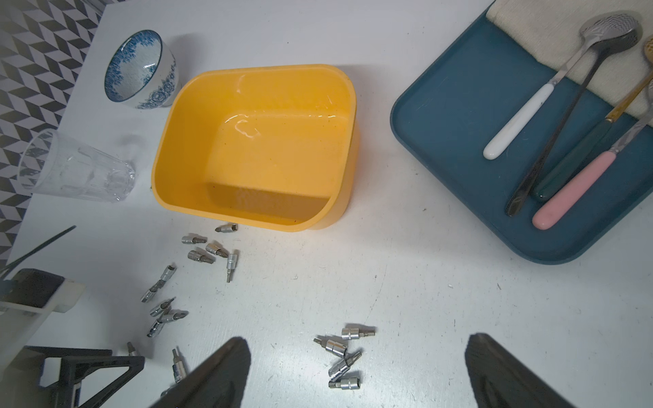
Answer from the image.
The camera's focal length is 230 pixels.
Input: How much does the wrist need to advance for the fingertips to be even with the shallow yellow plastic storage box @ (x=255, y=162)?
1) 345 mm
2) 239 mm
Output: 2
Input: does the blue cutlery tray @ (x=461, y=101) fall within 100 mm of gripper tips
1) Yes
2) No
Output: 2
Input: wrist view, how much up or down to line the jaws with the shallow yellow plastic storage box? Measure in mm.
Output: up 5 mm
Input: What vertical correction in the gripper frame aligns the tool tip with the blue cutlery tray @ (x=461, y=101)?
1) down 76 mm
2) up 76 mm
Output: 2
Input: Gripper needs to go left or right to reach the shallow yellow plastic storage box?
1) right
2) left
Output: 2
